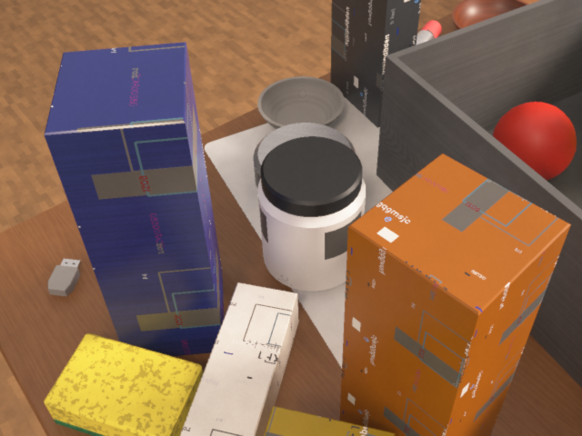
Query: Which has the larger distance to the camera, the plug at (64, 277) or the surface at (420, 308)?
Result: plug at (64, 277)
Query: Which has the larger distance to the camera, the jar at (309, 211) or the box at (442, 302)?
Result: jar
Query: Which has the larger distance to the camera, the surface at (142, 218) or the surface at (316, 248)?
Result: surface at (316, 248)
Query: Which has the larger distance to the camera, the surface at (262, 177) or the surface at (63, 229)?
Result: surface at (63, 229)
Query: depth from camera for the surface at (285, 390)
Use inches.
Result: 18.4
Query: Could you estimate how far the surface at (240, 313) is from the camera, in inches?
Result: 18.4
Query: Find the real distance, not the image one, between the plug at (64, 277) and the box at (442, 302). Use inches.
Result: 13.3
